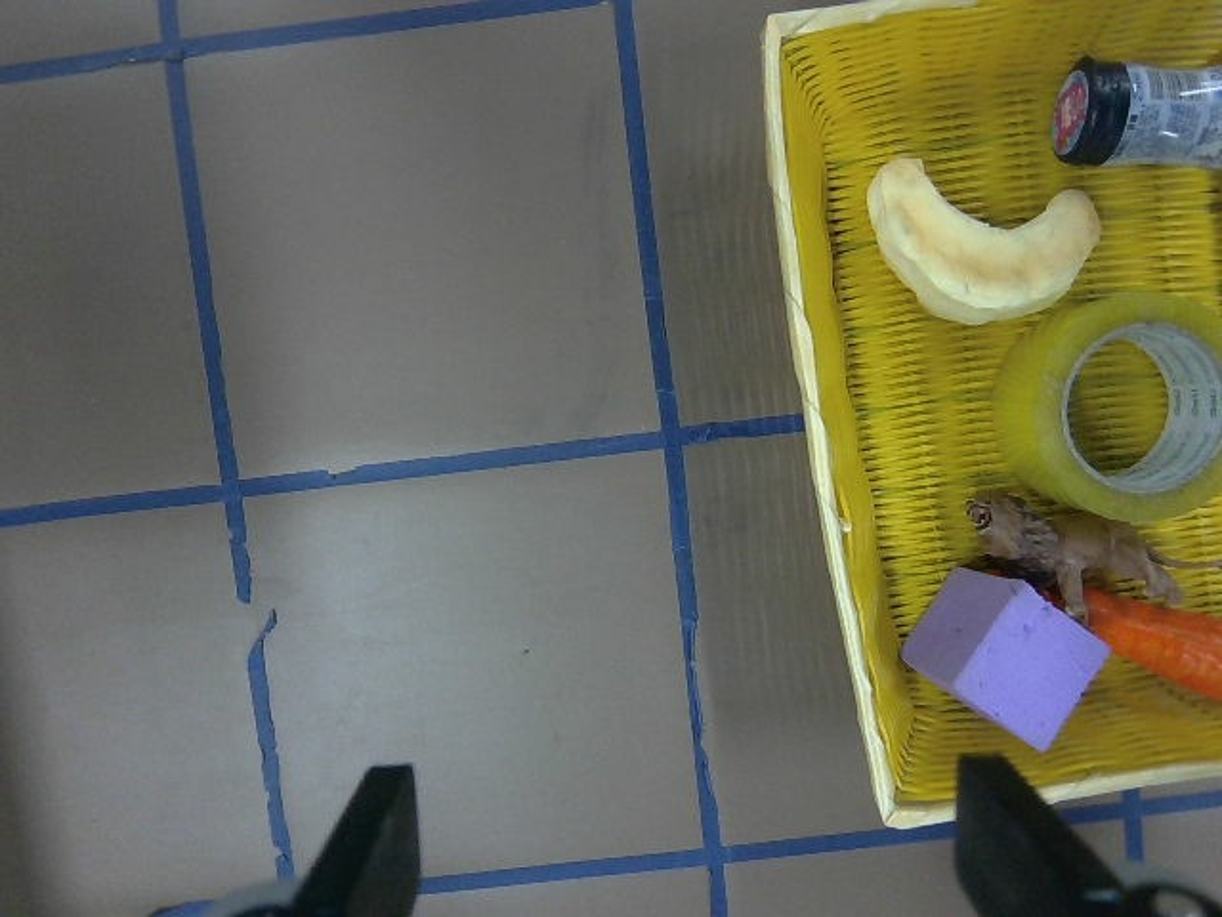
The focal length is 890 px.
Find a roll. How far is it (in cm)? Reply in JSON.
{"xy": [1173, 478], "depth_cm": 43.3}
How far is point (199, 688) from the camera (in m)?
0.50
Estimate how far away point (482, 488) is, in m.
0.48
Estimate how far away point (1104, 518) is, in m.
0.46
